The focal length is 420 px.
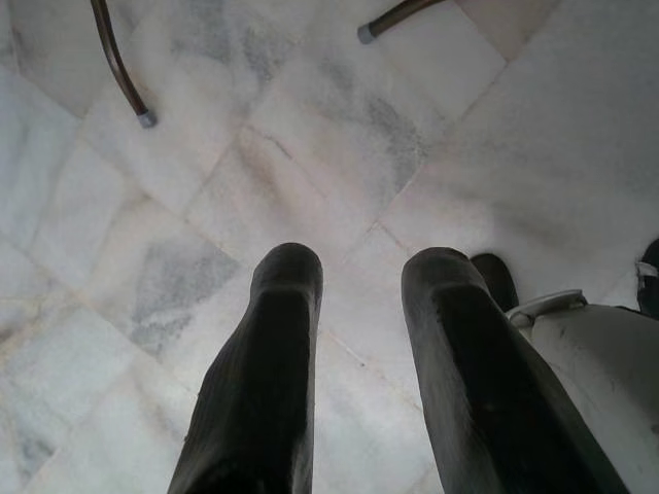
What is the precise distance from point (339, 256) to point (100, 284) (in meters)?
0.396

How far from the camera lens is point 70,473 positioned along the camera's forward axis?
0.709 m

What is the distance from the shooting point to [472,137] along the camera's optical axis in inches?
21.88

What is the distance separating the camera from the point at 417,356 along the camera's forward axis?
89 millimetres

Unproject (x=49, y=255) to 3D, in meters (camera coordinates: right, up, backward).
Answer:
(-0.470, -0.016, -0.697)

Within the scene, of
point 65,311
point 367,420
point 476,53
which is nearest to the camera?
point 476,53

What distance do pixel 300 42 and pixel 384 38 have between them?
11.8 cm

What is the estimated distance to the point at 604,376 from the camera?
0.171 meters

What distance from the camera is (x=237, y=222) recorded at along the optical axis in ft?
2.061

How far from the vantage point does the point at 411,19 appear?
21.91 inches

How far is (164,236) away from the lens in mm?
652

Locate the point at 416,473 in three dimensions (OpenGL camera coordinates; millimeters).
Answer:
(120, -328, -606)

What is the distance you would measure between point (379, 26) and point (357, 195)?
0.220 meters

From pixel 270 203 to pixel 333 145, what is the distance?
12.3 centimetres

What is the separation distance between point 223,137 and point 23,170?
14.18 inches

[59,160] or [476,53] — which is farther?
[59,160]

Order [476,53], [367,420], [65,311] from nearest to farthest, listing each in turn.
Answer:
[476,53], [367,420], [65,311]

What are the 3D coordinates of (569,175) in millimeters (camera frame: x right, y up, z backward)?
(299, 89, -532)

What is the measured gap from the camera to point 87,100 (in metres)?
0.657

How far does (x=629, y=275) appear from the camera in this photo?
52.4 cm

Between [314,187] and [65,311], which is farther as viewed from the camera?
[65,311]

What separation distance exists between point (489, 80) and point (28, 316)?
2.651ft
